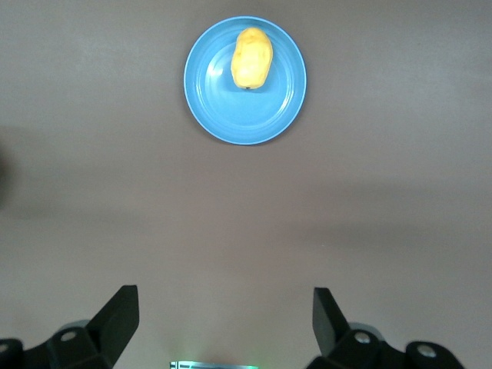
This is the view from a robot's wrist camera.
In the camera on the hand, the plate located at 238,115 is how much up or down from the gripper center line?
up by 0.139 meters
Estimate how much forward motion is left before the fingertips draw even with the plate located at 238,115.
0.366 meters
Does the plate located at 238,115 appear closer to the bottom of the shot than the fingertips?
no
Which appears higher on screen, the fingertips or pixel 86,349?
the fingertips
